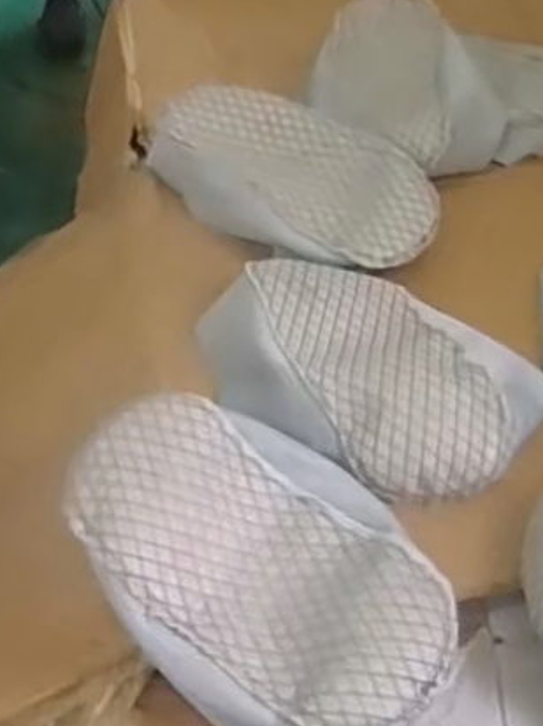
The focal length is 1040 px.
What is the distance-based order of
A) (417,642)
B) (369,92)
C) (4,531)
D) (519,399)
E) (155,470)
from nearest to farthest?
(417,642)
(155,470)
(519,399)
(4,531)
(369,92)

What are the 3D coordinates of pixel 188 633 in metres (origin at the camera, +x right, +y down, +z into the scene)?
(-0.057, 0.187, 0.750)

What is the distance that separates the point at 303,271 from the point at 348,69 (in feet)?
1.085

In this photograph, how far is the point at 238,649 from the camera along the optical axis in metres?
0.747

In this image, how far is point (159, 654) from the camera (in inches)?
29.94

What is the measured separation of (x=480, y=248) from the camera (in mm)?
1264

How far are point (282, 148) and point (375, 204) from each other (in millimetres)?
123

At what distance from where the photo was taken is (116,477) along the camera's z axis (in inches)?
31.29

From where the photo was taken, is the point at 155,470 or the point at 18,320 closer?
the point at 155,470

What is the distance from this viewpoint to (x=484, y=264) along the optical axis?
1.264m

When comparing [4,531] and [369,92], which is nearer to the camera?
[4,531]

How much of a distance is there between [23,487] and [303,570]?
0.366 metres

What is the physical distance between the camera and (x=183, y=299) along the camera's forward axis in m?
1.079

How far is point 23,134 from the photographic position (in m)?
2.384

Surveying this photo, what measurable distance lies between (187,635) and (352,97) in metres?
0.657

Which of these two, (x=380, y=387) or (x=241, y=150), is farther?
(x=241, y=150)

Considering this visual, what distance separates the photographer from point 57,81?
2554 millimetres

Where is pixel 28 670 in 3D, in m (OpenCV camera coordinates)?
(-0.213, 0.269, 0.961)

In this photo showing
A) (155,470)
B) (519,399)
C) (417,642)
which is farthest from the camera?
(519,399)

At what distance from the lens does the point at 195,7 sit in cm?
138.3

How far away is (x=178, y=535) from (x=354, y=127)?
53.4 cm

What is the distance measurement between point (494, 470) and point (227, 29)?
779 millimetres

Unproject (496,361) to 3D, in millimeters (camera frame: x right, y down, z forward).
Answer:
(195, -2, 893)
